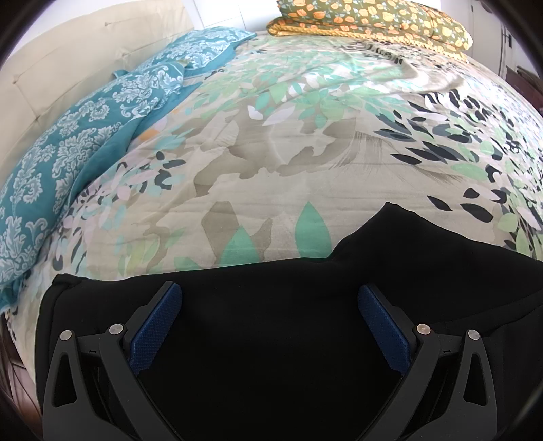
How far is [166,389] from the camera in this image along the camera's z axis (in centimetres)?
8.1

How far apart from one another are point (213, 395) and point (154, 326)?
0.162ft

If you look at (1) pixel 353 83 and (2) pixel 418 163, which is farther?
(1) pixel 353 83

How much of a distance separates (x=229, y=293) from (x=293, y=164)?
0.123 meters

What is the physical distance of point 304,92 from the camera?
26.3cm

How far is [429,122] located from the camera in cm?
19.1

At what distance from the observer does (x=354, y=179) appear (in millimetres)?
156

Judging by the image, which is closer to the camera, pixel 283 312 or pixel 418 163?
pixel 283 312

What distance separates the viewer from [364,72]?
295 millimetres

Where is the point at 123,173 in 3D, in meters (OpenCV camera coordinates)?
(-0.218, -0.075, 0.250)

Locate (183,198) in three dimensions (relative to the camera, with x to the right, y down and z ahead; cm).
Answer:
(-8.1, -2.5, 18.6)

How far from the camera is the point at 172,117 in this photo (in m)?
0.314

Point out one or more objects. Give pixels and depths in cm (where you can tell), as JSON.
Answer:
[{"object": "cream headboard", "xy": [68, 57]}, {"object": "leaf-patterned bedspread", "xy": [271, 152], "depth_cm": 19.7}]

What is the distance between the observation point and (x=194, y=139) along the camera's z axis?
0.246 meters

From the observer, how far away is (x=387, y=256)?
0.352 feet

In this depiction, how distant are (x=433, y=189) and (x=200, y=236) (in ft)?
0.639

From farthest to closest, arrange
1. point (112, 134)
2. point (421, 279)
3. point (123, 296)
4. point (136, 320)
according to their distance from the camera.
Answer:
point (112, 134) → point (123, 296) → point (421, 279) → point (136, 320)

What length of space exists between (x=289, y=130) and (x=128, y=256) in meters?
0.211
